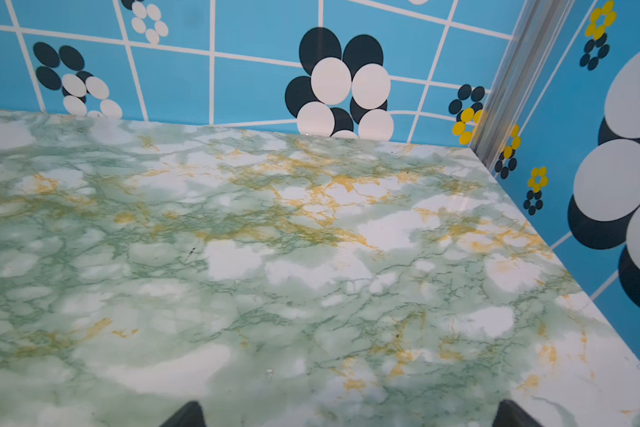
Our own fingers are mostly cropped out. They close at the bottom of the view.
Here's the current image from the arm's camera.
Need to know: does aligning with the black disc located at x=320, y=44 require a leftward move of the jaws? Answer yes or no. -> Yes.
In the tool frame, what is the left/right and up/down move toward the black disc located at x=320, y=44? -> Left: 3.0 cm, up: 13.3 cm.
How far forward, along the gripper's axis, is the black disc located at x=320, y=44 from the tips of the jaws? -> 37.9 cm.
